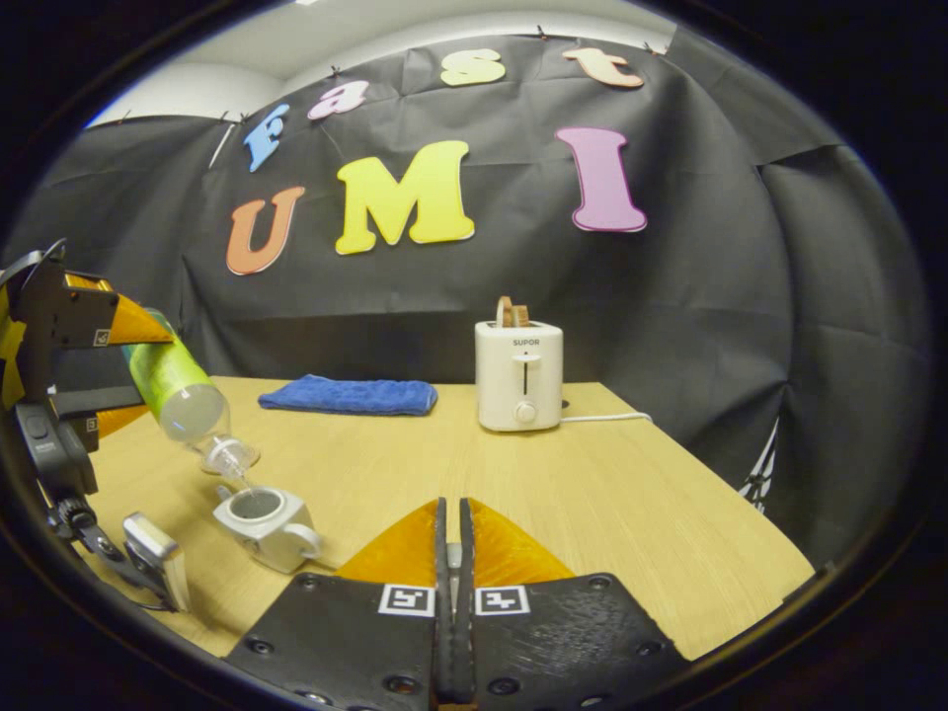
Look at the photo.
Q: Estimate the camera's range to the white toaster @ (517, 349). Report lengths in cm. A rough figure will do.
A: Roughly 42 cm.
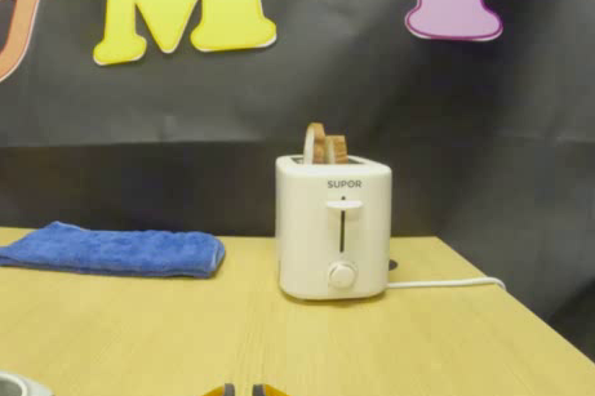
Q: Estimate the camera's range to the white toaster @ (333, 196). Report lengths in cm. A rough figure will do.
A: Roughly 42 cm.
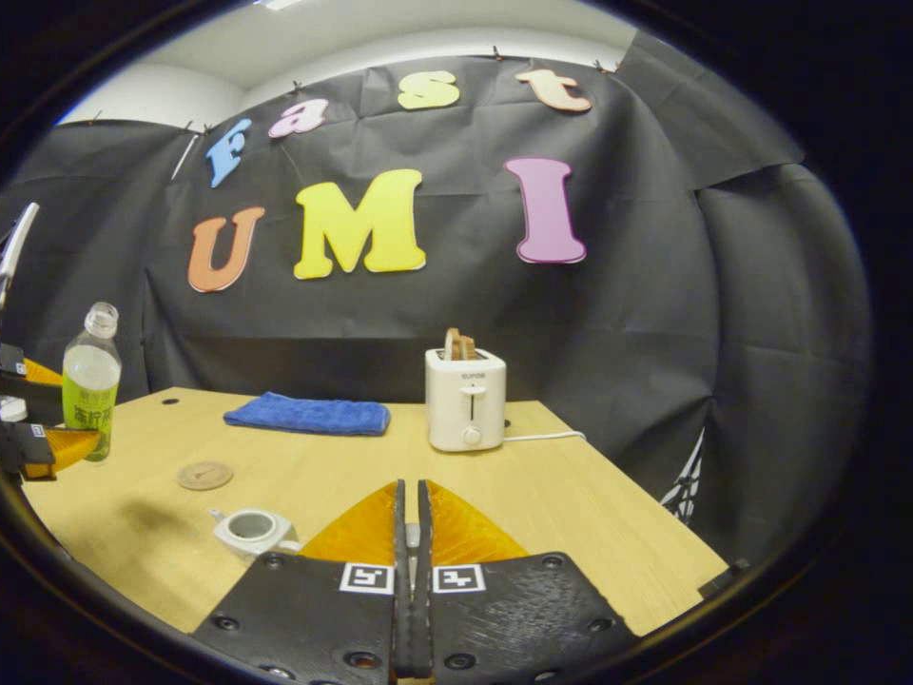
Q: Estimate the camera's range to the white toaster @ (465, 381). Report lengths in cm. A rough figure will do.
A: Roughly 45 cm.
